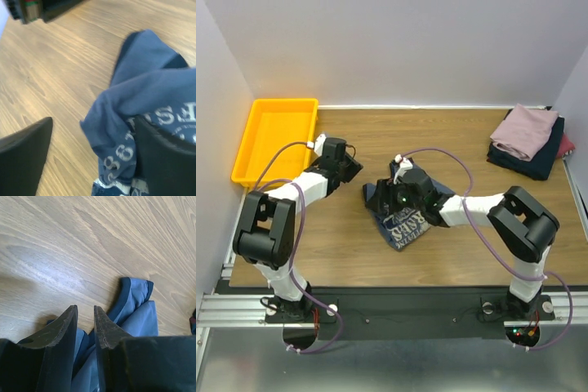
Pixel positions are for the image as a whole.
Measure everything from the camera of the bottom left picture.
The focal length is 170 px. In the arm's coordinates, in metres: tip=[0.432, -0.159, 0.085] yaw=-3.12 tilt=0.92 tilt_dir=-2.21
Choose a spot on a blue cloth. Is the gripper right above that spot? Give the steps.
Blue cloth: pixel (138, 315)
Going straight down, the gripper lands at: (51, 295)
Gap right in the picture ≈ 0.139 m
Gap up in the picture ≈ -0.050 m
Picture right, in the arm's axes = (cos(yaw), sin(yaw)) = (cos(-3.12), sin(-3.12)) = (-1.000, -0.022)
Picture up, in the arm's axes = (-sin(yaw), cos(yaw)) = (0.022, -1.000)
Move = gap right * picture right + gap up * picture up = 0.139 * (-1.000, -0.022) + (-0.050) * (0.022, -1.000) = (-0.140, 0.047) m
New position = tip + move = (0.432, -0.159) + (-0.140, 0.047) = (0.292, -0.112) m
Distance to move = sqrt((-0.140)^2 + 0.047^2) = 0.148 m
Lined up (within 0.02 m)? 0.148 >= 0.02, so no
